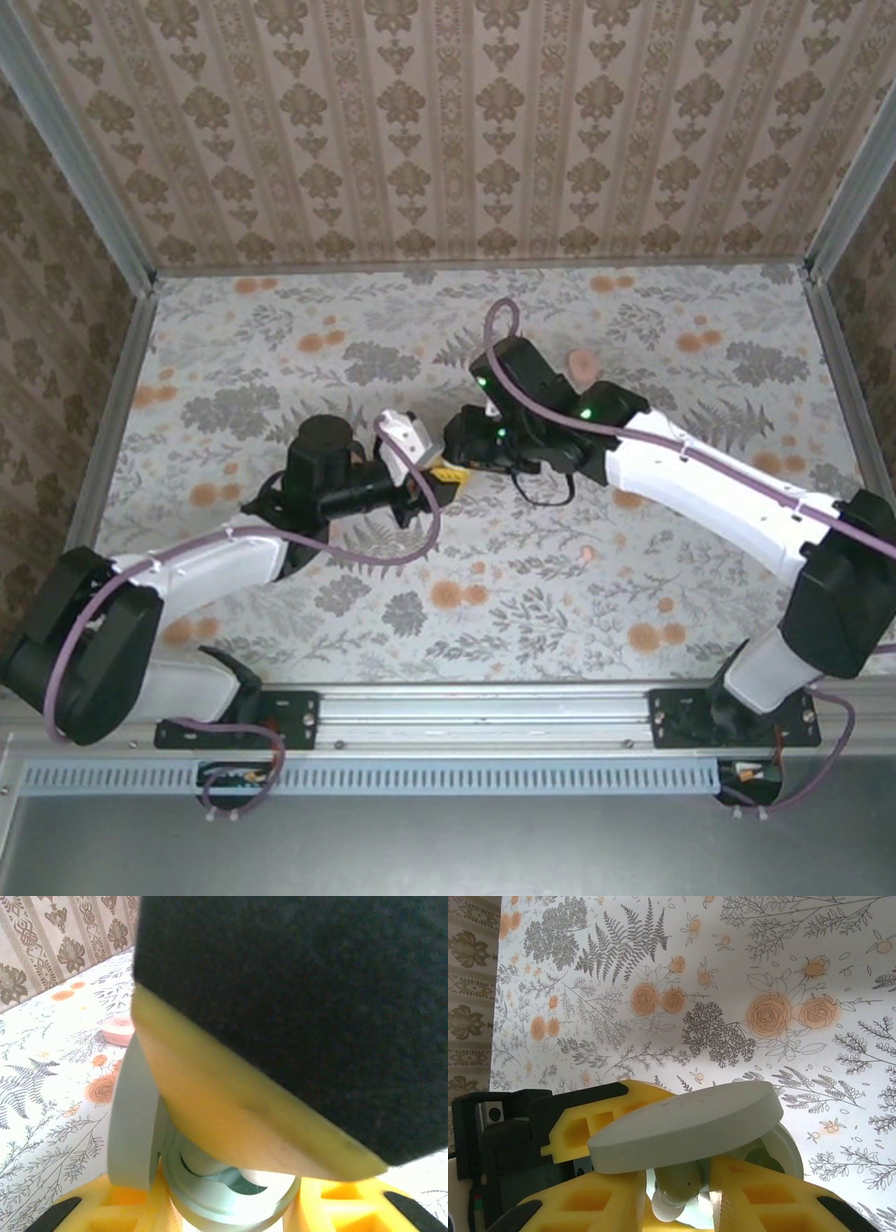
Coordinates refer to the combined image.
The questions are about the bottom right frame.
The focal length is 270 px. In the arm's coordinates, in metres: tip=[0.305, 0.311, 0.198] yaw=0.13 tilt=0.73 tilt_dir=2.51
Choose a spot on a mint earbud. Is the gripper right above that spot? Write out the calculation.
Mint earbud: at (679, 1186)
Spot straight below the gripper: (677, 1168)
Gap right in the picture ≈ 0.002 m
Gap up in the picture ≈ -0.005 m
Picture right, in the arm's axes = (cos(yaw), sin(yaw)) = (cos(0.13), sin(0.13)) = (0.992, 0.130)
Picture up, in the arm's axes = (-sin(yaw), cos(yaw)) = (-0.130, 0.992)
Move = gap right × picture right + gap up × picture up = 0.002 × (0.992, 0.130) + (-0.005) × (-0.130, 0.992) = (0.003, -0.005) m
New position = tip + move = (0.305, 0.311) + (0.003, -0.005) = (0.308, 0.306) m
Length of the move = √(0.003² + (-0.005)²) = 0.006 m
Lined up (within 0.02 m)? 0.006 < 0.02, so yes
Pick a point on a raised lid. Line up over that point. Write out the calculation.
Raised lid: at (686, 1123)
Spot straight below the gripper: (677, 1168)
Gap right in the picture ≈ 0.015 m
Gap up in the picture ≈ 0.019 m
Picture right, in the arm's axes = (cos(yaw), sin(yaw)) = (cos(0.13), sin(0.13)) = (0.992, 0.130)
Picture up, in the arm's axes = (-sin(yaw), cos(yaw)) = (-0.130, 0.992)
Move = gap right × picture right + gap up × picture up = 0.015 × (0.992, 0.130) + 0.019 × (-0.130, 0.992) = (0.012, 0.021) m
New position = tip + move = (0.305, 0.311) + (0.012, 0.021) = (0.317, 0.332) m
Length of the move = √(0.012² + 0.021²) = 0.024 m
Lined up before moving (within 0.02 m)? 0.024 ≥ 0.02, so no
